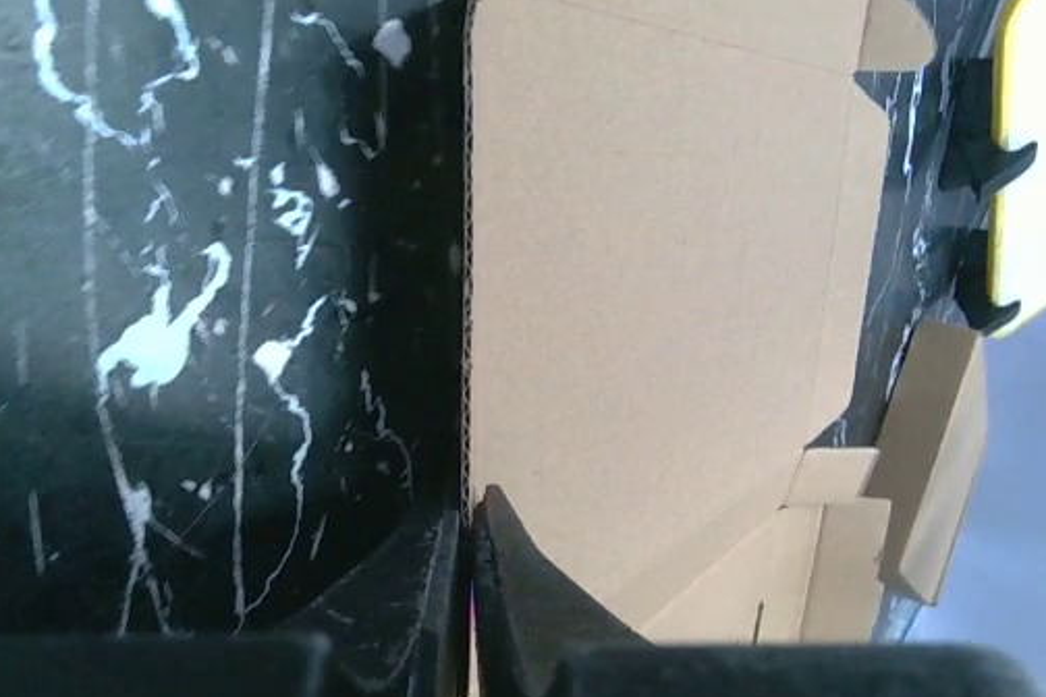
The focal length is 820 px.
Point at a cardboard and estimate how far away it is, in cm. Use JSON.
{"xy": [934, 430], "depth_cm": 41.7}
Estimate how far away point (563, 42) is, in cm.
14.8
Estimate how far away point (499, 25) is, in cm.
13.5
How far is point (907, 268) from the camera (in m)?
0.399
